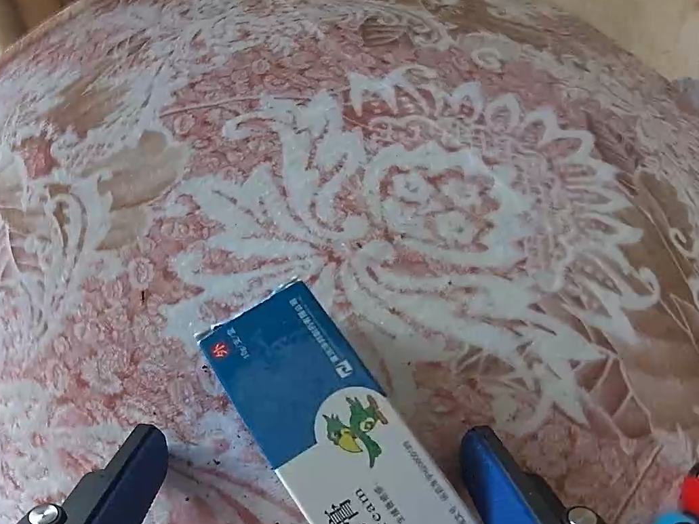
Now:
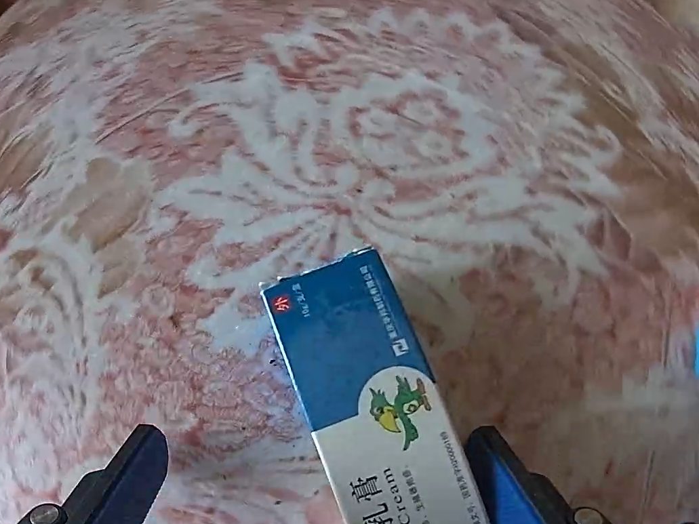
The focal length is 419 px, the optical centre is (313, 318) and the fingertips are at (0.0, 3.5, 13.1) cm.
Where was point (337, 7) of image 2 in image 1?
[430, 68]
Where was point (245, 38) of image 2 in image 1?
[331, 69]
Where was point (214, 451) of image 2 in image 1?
[122, 422]
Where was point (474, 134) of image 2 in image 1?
[503, 231]
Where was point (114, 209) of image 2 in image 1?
[143, 180]
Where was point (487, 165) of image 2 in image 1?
[501, 265]
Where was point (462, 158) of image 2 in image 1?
[479, 251]
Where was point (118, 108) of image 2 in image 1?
[191, 92]
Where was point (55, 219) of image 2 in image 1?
[95, 169]
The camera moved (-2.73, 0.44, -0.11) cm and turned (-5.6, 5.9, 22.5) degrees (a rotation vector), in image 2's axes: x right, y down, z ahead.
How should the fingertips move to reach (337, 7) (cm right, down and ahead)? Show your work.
In image 1: (430, 68)
Lens distortion: large, but it has little effect on this depth
Corrected for the turn = (430, 68) rotated by (5.6, -5.9, -22.5) degrees = (274, -7)
Parallax in x = 274 - 337 = -63 px
Pixels from centre = 274 - 313 = -39 px
Depth = (focal length * move right - pixels from centre * move ahead) / parallax = (419 * (-2.73) - (-39) * (-0.11)) / (-63) = (-1143.87 - 4.29) / (-63) = -1148.16 / (-63) = 18.2 cm
Right of the camera: about 1.3 cm
Down from the camera: about -17.0 cm
From the fingertips = (right, down, depth) - fingertips = (1.3, -17.0, 18.2) - (0.0, 3.5, 13.1) = (1.3, -20.5, 5.1) cm
Would closing now pinch that exact spot? no
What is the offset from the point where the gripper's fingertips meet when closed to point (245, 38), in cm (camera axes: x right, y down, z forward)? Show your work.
In image 1: (331, 69)
Lens distortion: large, but it has little effect on this depth
Corrected for the turn = (331, 69) rotated by (5.6, -5.9, -22.5) degrees = (176, 29)
Parallax in x = 176 - 245 = -69 px
Pixels from centre = 176 - 313 = -137 px
Depth = (focal length * move right - pixels from centre * move ahead) / parallax = (419 * (-2.73) - (-137) * (-0.11)) / (-69) = (-1143.87 - 15.07) / (-69) = -1158.94 / (-69) = 16.8 cm
Right of the camera: about -3.3 cm
Down from the camera: about -13.6 cm
From the fingertips = (right, down, depth) - fingertips = (-3.3, -13.6, 16.8) - (0.0, 3.5, 13.1) = (-3.3, -17.1, 3.7) cm
Would closing now pinch that exact spot? no
